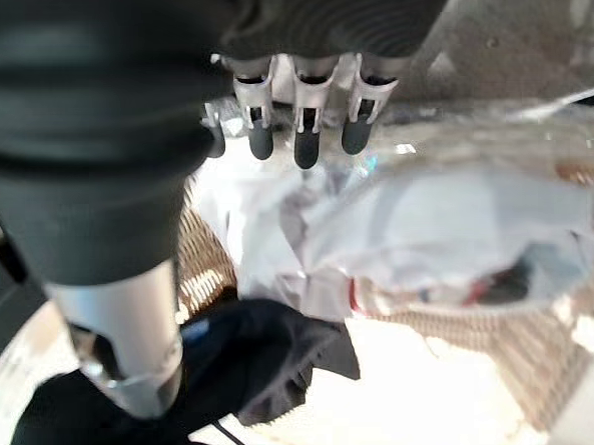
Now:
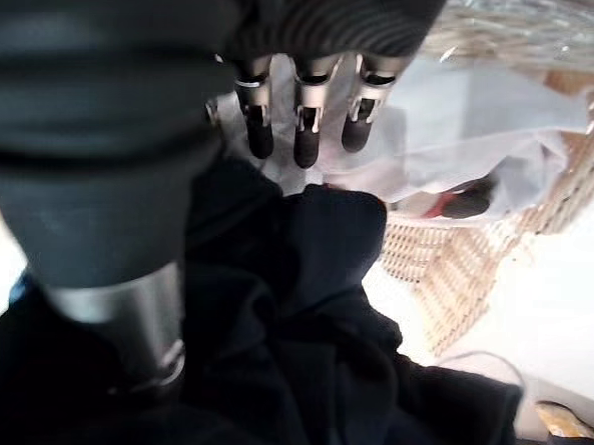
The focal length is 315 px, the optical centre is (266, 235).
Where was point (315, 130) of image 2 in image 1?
on the gripper
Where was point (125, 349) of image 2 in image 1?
on the gripper
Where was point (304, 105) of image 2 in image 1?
on the gripper
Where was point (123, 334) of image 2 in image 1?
on the gripper
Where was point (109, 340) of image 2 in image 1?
on the gripper
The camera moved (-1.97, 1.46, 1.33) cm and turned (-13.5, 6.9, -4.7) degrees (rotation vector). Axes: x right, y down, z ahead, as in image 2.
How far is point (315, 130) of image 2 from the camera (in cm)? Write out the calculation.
Same point in image 1: it moves with the camera, so can't triangulate
Estimated depth ≈ 13.4 cm
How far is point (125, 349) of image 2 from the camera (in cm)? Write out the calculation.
Same point in image 1: it moves with the camera, so can't triangulate
Estimated depth ≈ 7.0 cm
